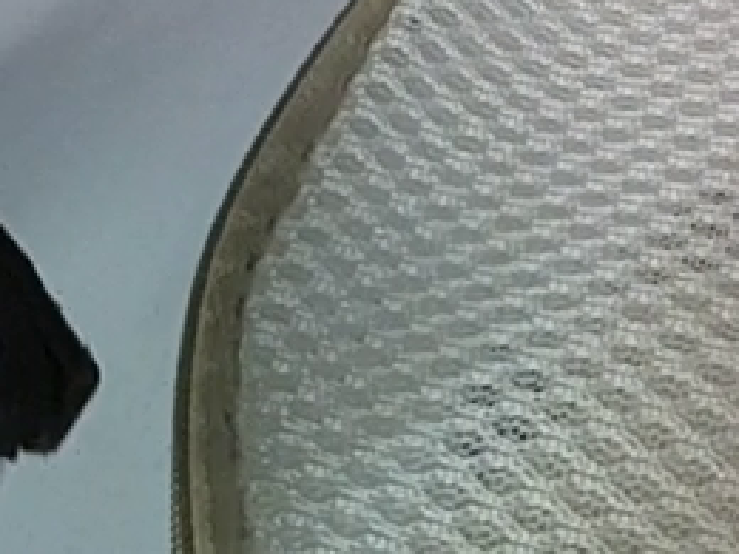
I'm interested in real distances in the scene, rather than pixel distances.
Point 44,251 to point 524,509, how far? Reply in plain English.
roughly 29.4 cm
How far is point 265,419 from point 4,95? Reply in plain English.
Straight line: 35.0 cm.
How far back from the lens is point 117,149? Reply in plain English.
Looks like 35.8 cm.
Compare the depth of point 470,132 and point 524,509. Which is farther? Reply in plain English.
Point 470,132 is further.
